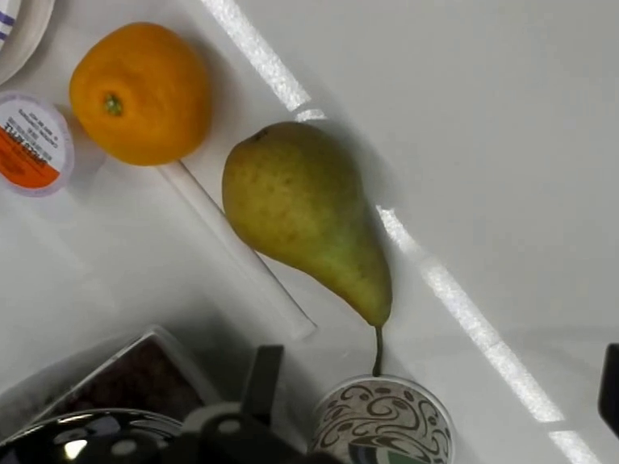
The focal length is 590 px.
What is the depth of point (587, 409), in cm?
32.3
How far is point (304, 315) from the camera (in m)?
0.336
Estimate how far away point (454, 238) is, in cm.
30.9
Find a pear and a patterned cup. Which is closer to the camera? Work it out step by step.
Pear: pixel (296, 211), depth ≈ 25.8 cm
Patterned cup: pixel (382, 420), depth ≈ 30.2 cm
Comparison: 25.8 < 30.2
Closer to the camera: pear
